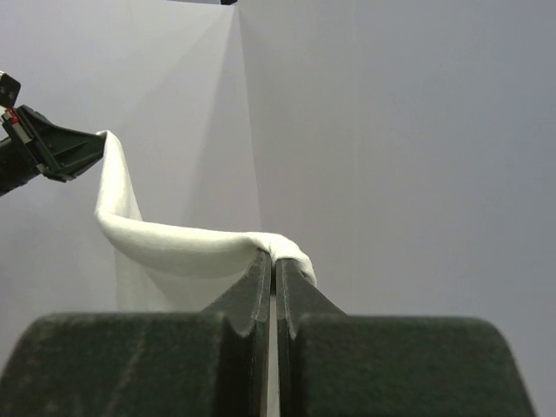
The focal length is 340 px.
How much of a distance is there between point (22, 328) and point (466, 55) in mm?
1056

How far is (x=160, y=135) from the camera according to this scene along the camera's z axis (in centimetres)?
88.6

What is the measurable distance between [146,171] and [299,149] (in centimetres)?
40.7

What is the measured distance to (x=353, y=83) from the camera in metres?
0.74

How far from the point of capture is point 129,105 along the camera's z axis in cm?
82.6

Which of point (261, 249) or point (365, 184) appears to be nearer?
point (261, 249)

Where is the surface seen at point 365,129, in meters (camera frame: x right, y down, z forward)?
(0.191, -0.181, 0.748)

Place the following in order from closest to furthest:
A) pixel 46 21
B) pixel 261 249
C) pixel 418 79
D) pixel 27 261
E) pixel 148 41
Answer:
1. pixel 261 249
2. pixel 418 79
3. pixel 46 21
4. pixel 27 261
5. pixel 148 41

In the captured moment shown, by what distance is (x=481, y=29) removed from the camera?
52.9 cm

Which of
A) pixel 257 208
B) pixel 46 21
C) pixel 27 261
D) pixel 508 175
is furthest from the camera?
pixel 257 208

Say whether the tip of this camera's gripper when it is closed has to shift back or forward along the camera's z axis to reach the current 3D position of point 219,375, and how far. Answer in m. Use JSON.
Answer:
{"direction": "back", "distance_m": 0.114}

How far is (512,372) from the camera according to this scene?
31mm

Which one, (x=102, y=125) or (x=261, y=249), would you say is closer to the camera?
(x=261, y=249)

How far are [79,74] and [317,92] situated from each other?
0.54 m

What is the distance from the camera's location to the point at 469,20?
1.769 feet

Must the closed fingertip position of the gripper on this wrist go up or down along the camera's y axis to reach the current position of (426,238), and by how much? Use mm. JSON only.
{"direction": "down", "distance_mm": 35}

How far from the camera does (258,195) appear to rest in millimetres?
1128

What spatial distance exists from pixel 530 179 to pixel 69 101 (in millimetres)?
906

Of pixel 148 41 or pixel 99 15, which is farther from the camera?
pixel 148 41

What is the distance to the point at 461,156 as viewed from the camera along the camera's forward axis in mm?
604

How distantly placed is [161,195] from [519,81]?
812 mm

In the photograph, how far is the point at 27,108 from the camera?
1.435 ft

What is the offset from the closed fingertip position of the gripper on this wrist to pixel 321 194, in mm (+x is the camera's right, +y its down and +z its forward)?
(116, -67, 753)

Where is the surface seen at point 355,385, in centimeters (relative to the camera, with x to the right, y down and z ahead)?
(0.7, 1.5, 3.0)

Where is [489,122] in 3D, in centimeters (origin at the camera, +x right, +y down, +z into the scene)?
(34.7, -14.7, 55.5)

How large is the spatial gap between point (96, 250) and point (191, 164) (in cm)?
33.0

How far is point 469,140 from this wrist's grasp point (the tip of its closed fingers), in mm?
567
